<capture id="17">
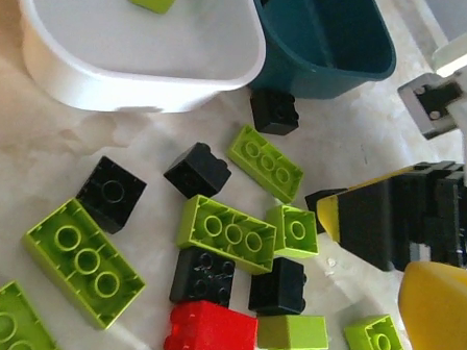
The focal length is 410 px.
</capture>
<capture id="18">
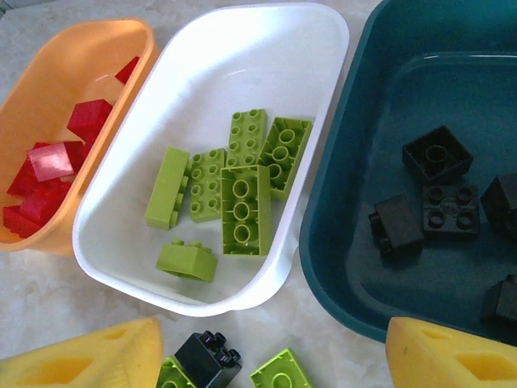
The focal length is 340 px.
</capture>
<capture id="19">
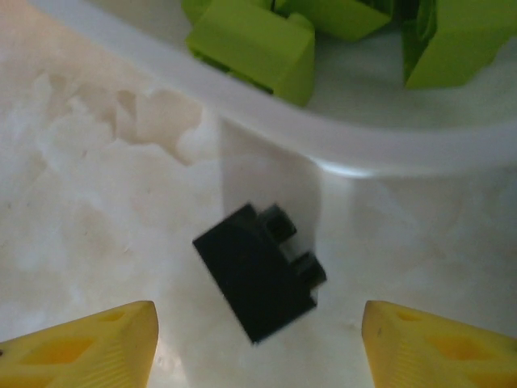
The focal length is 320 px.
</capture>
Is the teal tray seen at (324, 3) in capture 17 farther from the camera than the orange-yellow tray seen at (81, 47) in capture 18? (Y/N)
Y
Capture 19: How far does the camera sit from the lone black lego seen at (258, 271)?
81 mm
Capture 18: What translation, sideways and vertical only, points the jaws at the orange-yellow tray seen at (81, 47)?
left: 214 mm, up: 73 mm
